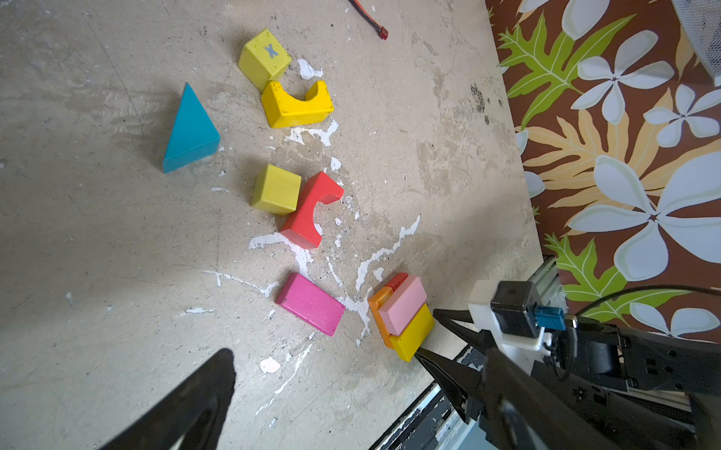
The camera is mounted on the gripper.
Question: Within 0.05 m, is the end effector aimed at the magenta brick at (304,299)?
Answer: No.

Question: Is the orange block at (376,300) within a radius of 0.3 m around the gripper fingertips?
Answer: Yes.

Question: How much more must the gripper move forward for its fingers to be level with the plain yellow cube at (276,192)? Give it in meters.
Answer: 0.132

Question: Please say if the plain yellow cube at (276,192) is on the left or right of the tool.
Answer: left

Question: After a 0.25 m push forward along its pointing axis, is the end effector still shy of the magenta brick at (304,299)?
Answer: No.

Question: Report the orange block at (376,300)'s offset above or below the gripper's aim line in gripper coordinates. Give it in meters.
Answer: down: 0.107

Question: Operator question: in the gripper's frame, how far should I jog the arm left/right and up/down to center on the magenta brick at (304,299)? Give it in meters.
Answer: left: 0.046, then down: 0.069

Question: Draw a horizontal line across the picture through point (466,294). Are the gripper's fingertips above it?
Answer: No.

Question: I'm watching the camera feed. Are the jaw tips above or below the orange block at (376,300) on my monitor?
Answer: Below.

